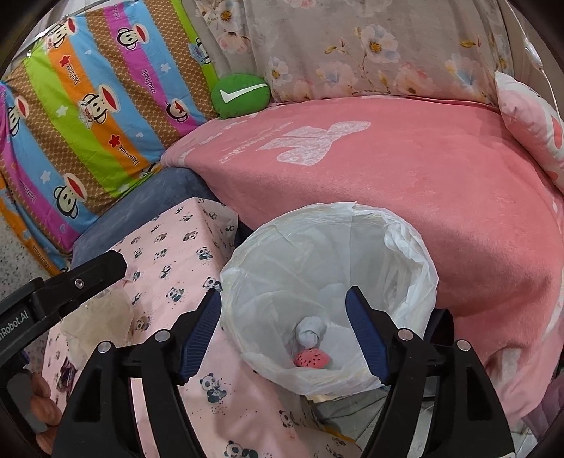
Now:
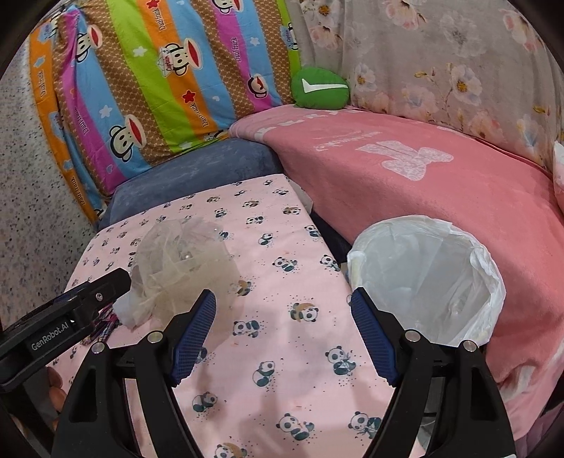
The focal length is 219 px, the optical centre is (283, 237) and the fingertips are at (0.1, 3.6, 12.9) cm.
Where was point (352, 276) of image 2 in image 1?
[223, 296]
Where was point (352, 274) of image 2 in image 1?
[223, 295]
